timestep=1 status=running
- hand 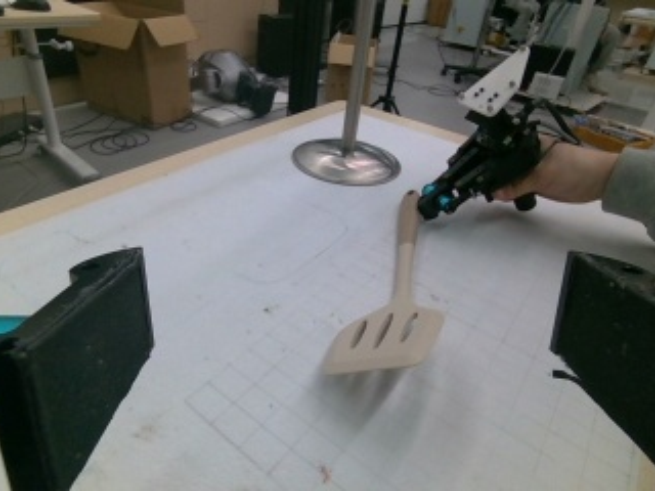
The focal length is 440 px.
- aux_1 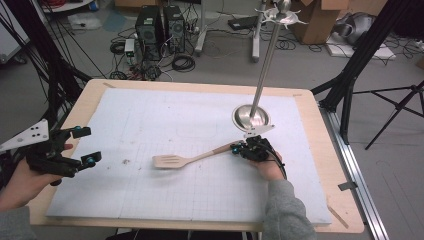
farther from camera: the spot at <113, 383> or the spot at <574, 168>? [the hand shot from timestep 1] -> The spot at <574, 168>.
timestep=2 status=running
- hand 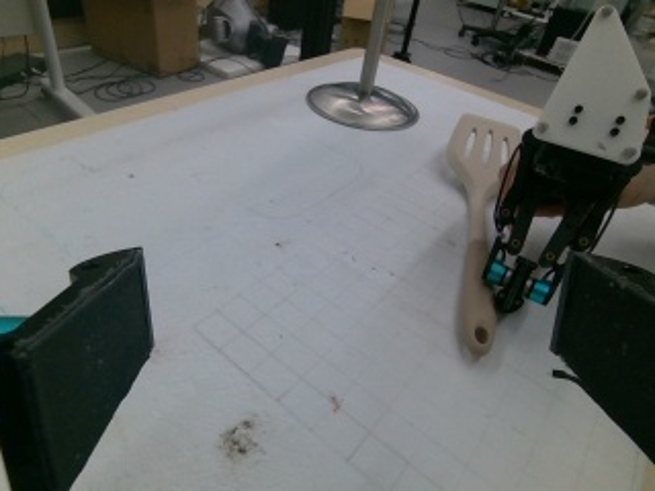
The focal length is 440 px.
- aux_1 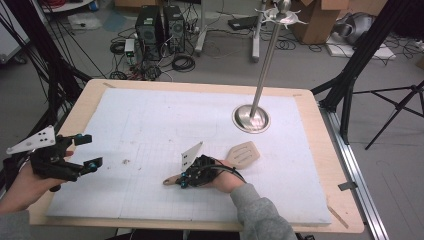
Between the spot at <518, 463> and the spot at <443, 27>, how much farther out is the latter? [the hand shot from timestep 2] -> 367.4 cm.
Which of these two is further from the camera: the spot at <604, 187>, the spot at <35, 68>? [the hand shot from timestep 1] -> The spot at <35, 68>.
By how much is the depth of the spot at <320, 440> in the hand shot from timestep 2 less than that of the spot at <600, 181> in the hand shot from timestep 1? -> 24.1 cm.
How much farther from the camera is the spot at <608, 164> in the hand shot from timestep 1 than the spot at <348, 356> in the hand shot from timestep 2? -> 19.6 cm.
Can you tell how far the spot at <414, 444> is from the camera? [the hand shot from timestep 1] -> 27.0 cm.
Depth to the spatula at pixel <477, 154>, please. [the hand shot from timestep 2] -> 49.7 cm.
